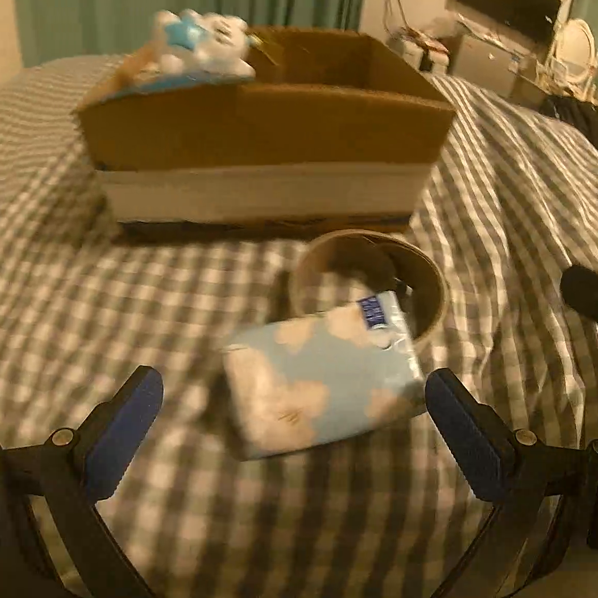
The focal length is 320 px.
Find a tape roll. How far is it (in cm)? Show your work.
Location: (384, 262)
Edge pixels: (297, 263), (445, 303)
Size in pixels = √((445 - 297)² + (303 - 263)²) = 153 px
Physical size ≈ 8.1 cm
Distance = focal length · physical size / size in pixels = 320 · 8.1 / 153 = 16.9 cm
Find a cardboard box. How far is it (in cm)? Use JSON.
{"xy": [336, 136], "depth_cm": 15.2}
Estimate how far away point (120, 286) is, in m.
0.17
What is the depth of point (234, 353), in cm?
11.9
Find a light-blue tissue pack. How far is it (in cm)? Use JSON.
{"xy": [336, 374], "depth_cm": 11.1}
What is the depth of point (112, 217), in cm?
21.2
